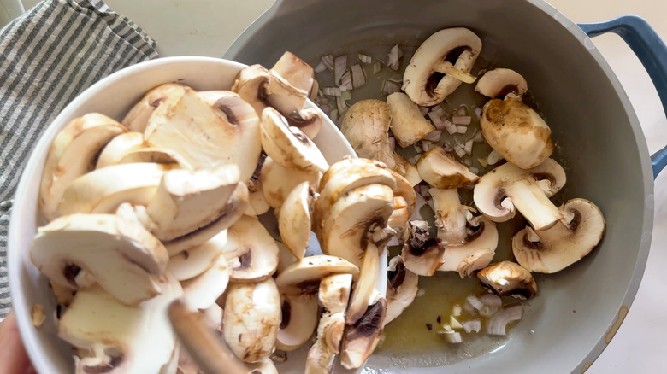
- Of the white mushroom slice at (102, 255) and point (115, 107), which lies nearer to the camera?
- The closer one is the white mushroom slice at (102, 255).
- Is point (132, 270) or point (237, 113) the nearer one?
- Point (132, 270) is nearer the lens.
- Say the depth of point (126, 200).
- 30.9 cm.
